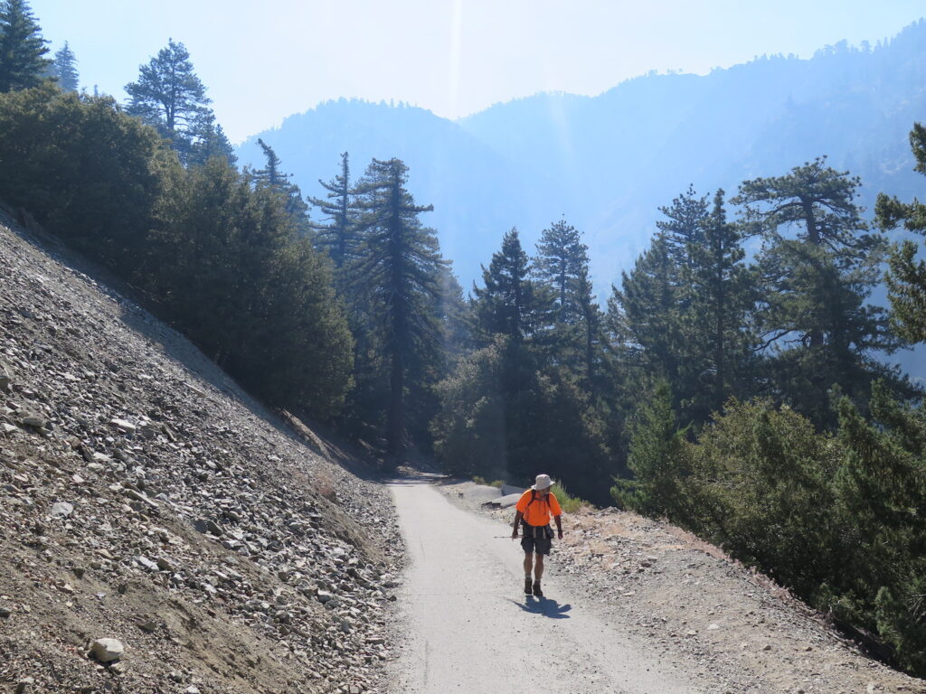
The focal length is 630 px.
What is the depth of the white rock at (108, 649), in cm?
399.9
